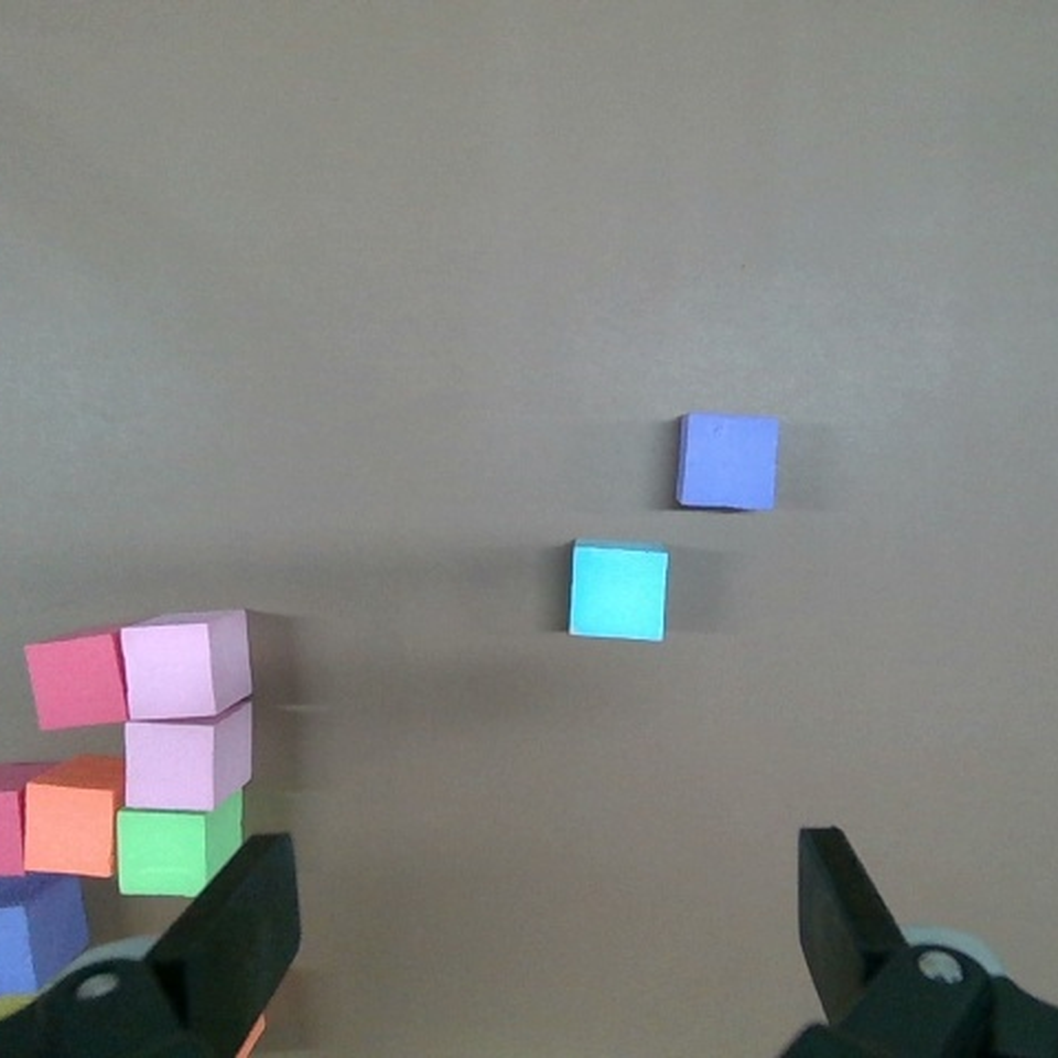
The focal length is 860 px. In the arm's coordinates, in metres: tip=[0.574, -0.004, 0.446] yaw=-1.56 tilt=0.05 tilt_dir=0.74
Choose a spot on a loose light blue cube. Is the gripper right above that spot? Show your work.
Loose light blue cube: at (622, 594)
Spot straight below the gripper: (604, 577)
Offset right in the image ≈ 0.012 m
Offset up in the image ≈ -0.011 m
Image right, in the arm's axes = (cos(yaw), sin(yaw)) = (cos(-1.56), sin(-1.56)) = (0.011, -1.000)
Image up, in the arm's axes = (-sin(yaw), cos(yaw)) = (1.000, 0.011)
Move = offset right * image right + offset up * image up = 0.012 * (0.011, -1.000) + (-0.011) * (1.000, 0.011) = (-0.011, -0.012) m
New position = tip + move = (0.574, -0.004) + (-0.011, -0.012) = (0.563, -0.016) m
Distance to move = sqrt((-0.011)^2 + (-0.012)^2) = 0.016 m
Lined up (within 0.02 m)? 0.016 < 0.02, so yes
